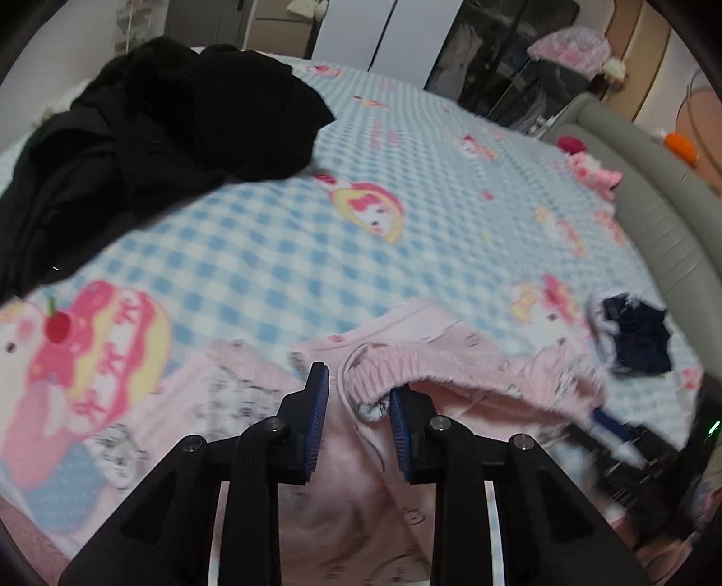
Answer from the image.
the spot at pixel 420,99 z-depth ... 80.0 cm
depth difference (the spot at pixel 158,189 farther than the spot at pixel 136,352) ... 6.1 cm
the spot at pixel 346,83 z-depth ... 73.8 cm
